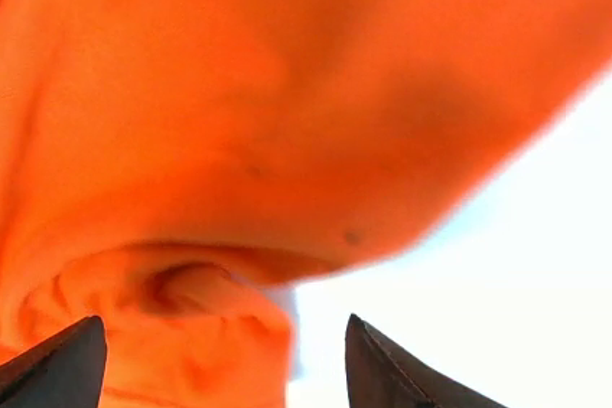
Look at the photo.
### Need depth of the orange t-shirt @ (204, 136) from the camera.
15.6 cm

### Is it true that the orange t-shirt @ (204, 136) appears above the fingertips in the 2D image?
Yes

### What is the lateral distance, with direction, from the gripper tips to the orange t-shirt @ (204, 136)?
Left: 0.6 cm

